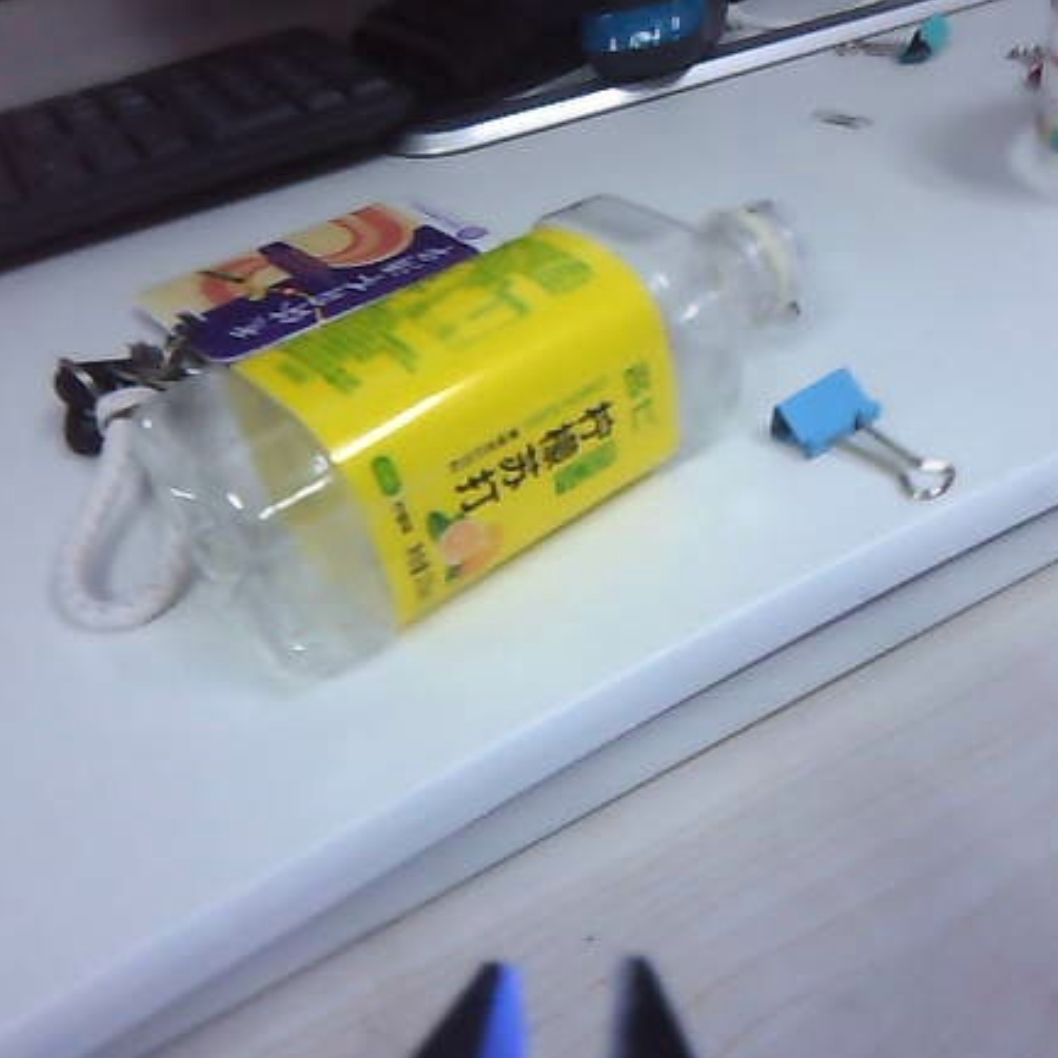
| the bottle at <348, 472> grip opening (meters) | 0.06 |
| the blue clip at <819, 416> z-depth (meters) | 0.29 |
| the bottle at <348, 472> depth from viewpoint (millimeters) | 214 |
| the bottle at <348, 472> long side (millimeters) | 169 |
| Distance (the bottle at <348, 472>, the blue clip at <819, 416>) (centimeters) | 12 |
